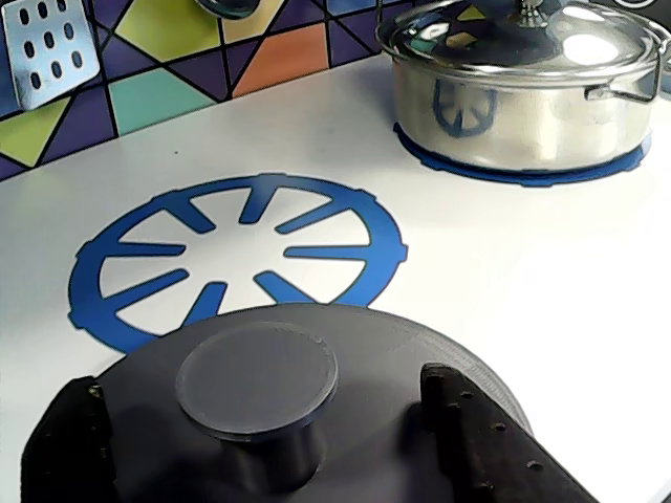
The actual distance between the surface at [373, 44] and the surface at [440, 255] is close to 18.5 centimetres.
The surface at [440, 255] sits 18.6 centimetres from the camera.
The direct distance between the surface at [169, 315] and the surface at [621, 344] works out to 10.8 centimetres.
From the lens, the surface at [603, 387] is about 13.9 centimetres away.
The distance between the lens and the surface at [169, 315] is 17.0 centimetres.
From the lens, the surface at [482, 280] is about 17.5 centimetres away.
Of the surface at [621, 344] and the surface at [373, 44], the more remote from the camera is the surface at [373, 44].
Measured from the camera, the surface at [169, 94] is 29.0 centimetres away.
